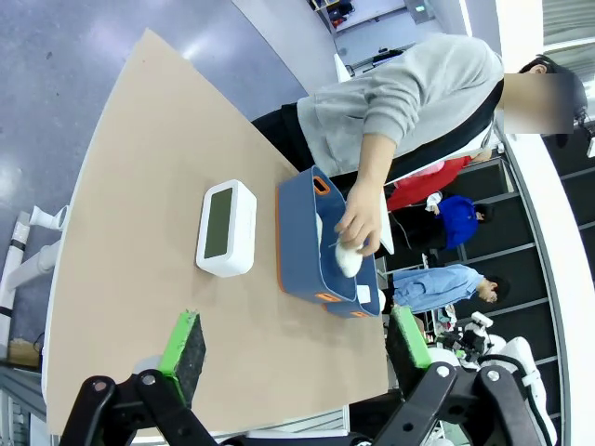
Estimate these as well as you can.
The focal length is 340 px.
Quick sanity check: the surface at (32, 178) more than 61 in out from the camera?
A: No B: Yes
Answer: A
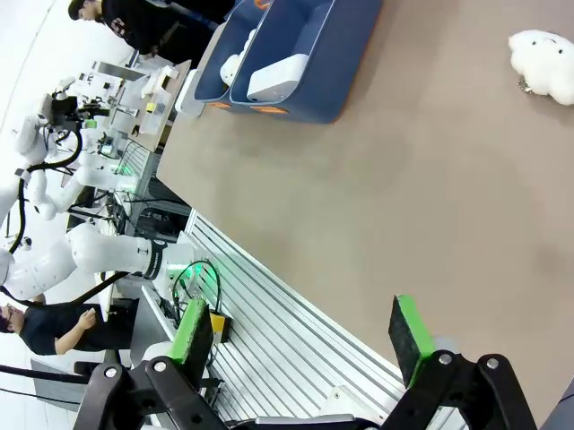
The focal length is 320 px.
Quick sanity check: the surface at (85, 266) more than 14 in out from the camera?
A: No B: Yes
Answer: B
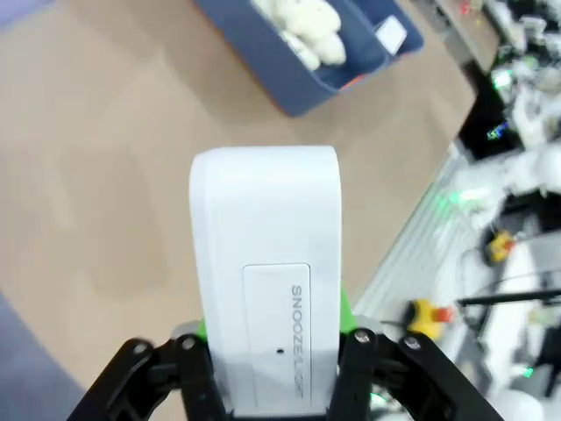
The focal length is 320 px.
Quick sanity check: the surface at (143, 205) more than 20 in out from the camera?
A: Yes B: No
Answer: B
